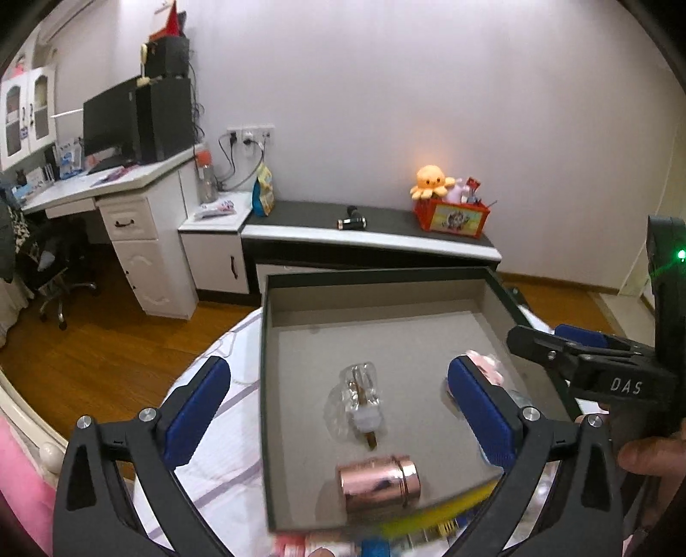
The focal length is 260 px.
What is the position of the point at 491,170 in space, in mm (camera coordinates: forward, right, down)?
(1148, 831, -599)

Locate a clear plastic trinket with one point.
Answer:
(358, 403)

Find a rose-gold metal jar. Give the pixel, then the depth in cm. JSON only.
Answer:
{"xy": [377, 482], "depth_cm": 13.2}

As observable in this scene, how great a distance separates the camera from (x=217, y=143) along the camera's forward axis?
3.580 ft

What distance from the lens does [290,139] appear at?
3.630 ft

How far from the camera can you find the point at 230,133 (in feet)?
3.484

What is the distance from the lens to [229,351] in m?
0.255

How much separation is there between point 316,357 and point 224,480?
0.149 m

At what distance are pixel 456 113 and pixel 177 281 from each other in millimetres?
1521

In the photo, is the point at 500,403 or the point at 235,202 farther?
the point at 235,202

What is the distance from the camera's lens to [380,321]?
0.981 ft

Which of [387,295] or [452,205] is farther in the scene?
[452,205]

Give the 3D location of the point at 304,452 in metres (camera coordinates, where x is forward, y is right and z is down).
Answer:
(0.181, -0.026, 0.138)

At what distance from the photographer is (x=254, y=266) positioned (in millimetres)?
1140

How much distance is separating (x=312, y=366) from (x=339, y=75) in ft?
3.919

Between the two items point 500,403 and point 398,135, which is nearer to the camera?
point 500,403

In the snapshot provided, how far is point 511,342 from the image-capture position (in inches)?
5.37

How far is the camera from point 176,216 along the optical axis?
0.959m

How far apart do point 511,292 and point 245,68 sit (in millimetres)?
1997
